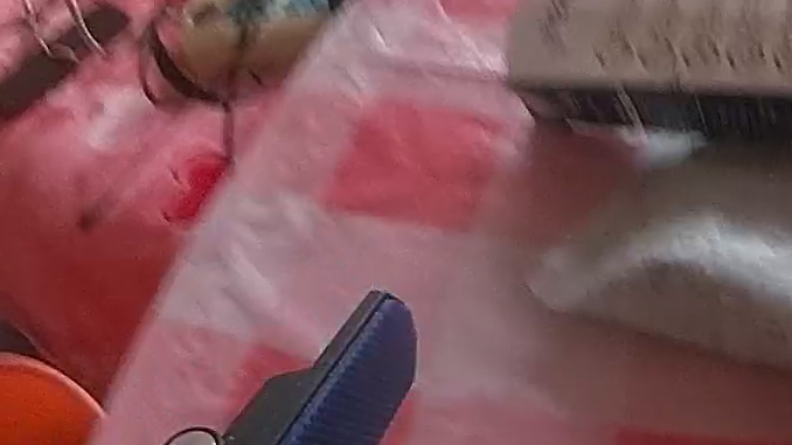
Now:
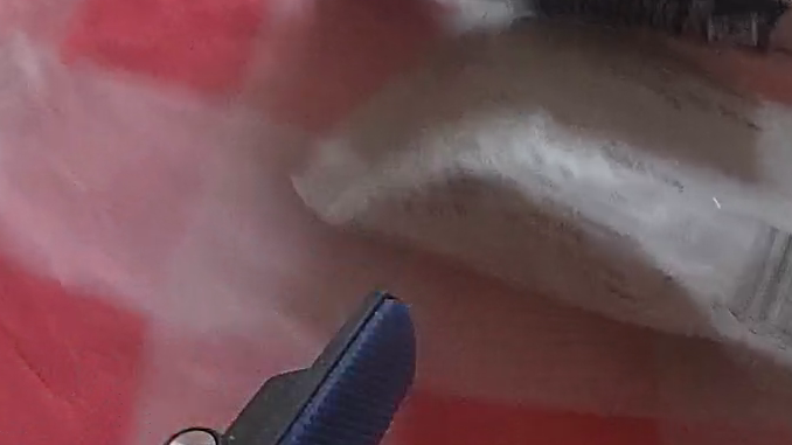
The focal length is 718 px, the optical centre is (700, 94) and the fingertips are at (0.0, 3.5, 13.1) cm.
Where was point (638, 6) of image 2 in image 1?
[785, 126]
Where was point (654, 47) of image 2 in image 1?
out of view
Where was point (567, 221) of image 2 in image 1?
[736, 289]
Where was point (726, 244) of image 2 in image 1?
out of view
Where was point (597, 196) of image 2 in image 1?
[758, 269]
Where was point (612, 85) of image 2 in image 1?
[769, 188]
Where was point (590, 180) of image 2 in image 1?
[753, 258]
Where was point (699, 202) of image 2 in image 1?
out of view
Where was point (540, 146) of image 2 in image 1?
[714, 237]
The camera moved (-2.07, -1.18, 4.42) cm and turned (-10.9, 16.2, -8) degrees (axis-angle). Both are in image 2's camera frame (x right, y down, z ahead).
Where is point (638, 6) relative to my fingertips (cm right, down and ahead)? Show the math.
Same point in image 1: (785, 126)
Lens distortion: small
Without the rotation = (785, 126) rotated by (10.9, -16.2, 8) degrees = (585, -15)
Parallax in x = 585 − 638 = -53 px
Pixels from centre = 585 − 700 = -115 px
Depth = (focal length × move right − pixels from centre × move ahead) ÷ parallax = (718 × (-2.07) − (-115) × 4.42) ÷ (-53) = (-1486.26 − (-508.3)) ÷ (-53) = -977.96 ÷ (-53) = 18.5 cm
Right of the camera = (x − centre x) × depth ÷ focal length = (638 − 700) × 18.5 ÷ 718 = -1.6 cm
Down from the camera = (y − centre y) × depth ÷ focal length = (6 − 94) × 18.5 ÷ 718 = -2.3 cm
Offset = (right, down, depth) − fingertips = (-1.6, -2.3, 18.5) − (0.0, 3.5, 13.1) = (-1.6, -5.8, 5.4) cm
Between the fingers? no
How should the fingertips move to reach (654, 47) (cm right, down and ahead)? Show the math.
Same point in image 1: out of view, so can't triangulate
Depth ≈ 19.0 cm
Right of the camera = (x − centre x) × depth ÷ focal length = (654 − 700) × 19.0 ÷ 718 = -1.2 cm
Down from the camera = (y − centre y) × depth ÷ focal length = (47 − 94) × 19.0 ÷ 718 = -1.2 cm
Offset = (right, down, depth) − fingertips = (-1.2, -1.2, 19.0) − (0.0, 3.5, 13.1) = (-1.2, -4.7, 5.9) cm
Between the fingers? no
